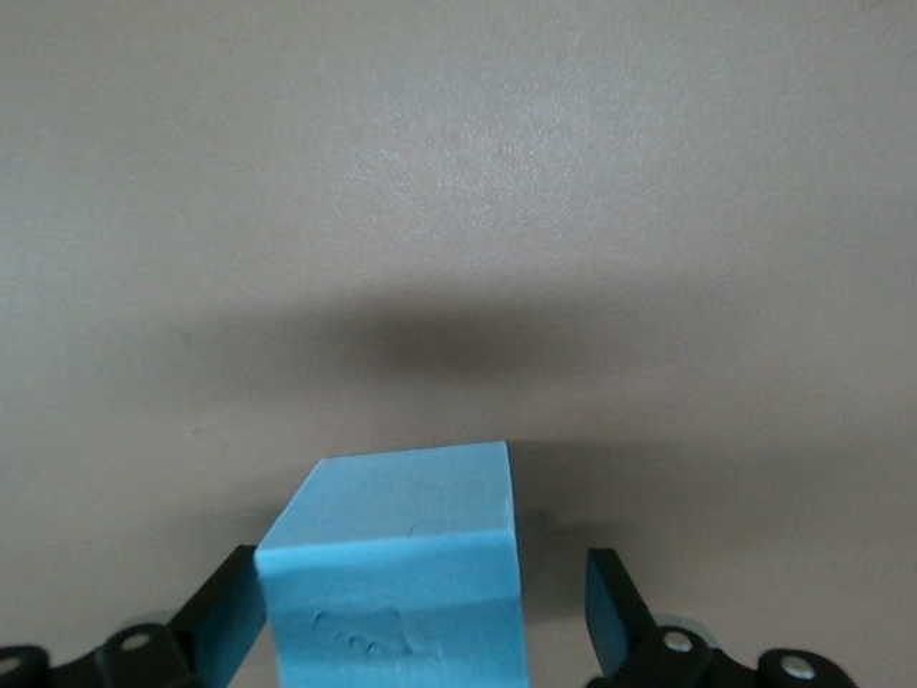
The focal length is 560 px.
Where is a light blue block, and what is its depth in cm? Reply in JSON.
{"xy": [387, 565], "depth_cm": 12.4}
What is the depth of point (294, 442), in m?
0.18
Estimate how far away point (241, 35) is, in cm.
15.7
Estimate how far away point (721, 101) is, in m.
0.16
